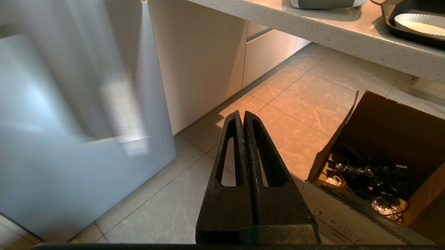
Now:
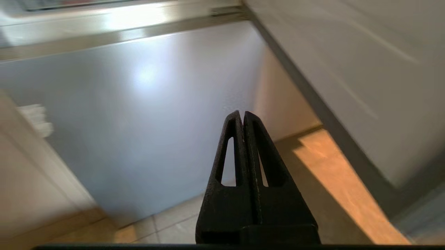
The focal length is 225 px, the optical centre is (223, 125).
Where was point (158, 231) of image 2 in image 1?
[104, 234]
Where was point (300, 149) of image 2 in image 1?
[221, 121]
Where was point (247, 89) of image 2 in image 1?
[148, 72]
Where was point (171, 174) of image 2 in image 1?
[100, 171]
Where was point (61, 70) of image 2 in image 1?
out of view
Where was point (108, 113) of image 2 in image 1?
[4, 120]
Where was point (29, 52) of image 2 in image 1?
out of view
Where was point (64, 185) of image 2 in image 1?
out of view
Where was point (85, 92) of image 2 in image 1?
out of view
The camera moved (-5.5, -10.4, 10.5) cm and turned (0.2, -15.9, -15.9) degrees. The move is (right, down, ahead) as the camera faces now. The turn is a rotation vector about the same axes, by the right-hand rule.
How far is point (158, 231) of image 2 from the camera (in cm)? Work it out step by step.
Same point in image 1: (104, 234)
Lens distortion: small
Corrected for the turn = (104, 234) rotated by (-0.2, 15.9, 15.9) degrees = (153, 198)
Parallax in y = 198 - 231 = -33 px
Pixels from centre = 198 - 125 = 73 px
Depth = (focal length * move down - pixels from centre * move ahead) / parallax = (225 * (-10.4) - 73 * 10.5) / (-33) = (-2340 - 766.5) / (-33) = -3106.5 / (-33) = 94.1 cm
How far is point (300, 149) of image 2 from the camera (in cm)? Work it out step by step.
Same point in image 1: (221, 121)
Lens distortion: small
Corrected for the turn = (221, 121) rotated by (-0.2, 15.9, 15.9) degrees = (285, 130)
Parallax in y = 130 - 149 = -19 px
Pixels from centre = 130 - 125 = 5 px
Depth = (focal length * move down - pixels from centre * move ahead) / parallax = (225 * (-10.4) - 5 * 10.5) / (-19) = (-2340 - 52.5) / (-19) = -2392.5 / (-19) = 125.9 cm
